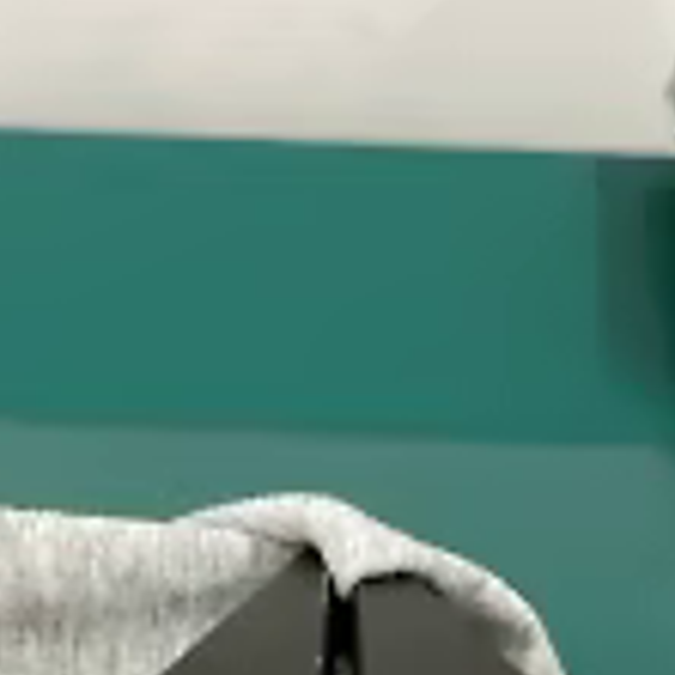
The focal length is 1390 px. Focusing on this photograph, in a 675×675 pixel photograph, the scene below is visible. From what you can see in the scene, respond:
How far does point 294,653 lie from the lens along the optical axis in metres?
0.13

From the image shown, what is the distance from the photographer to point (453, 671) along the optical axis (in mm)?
124

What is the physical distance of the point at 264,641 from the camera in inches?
5.18

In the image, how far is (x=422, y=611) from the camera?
0.457ft

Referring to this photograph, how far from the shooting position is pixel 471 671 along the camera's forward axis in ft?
0.41
